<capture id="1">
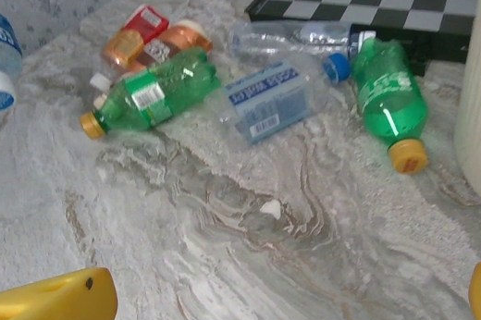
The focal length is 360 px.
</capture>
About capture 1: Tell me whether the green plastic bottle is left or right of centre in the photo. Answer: Left
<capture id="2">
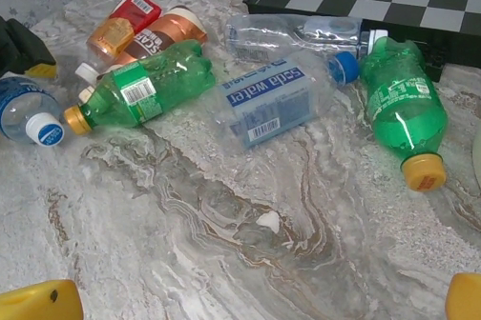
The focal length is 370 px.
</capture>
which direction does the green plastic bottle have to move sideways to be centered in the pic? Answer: Left
